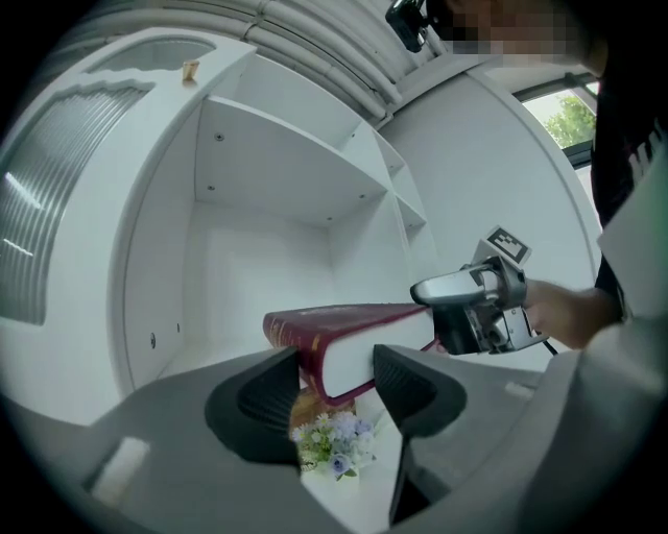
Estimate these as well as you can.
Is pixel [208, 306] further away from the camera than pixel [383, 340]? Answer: Yes
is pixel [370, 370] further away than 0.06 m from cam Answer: Yes
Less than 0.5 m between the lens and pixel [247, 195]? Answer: Yes
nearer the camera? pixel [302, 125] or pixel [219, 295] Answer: pixel [219, 295]
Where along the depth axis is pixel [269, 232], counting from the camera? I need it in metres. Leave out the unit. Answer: 0.38
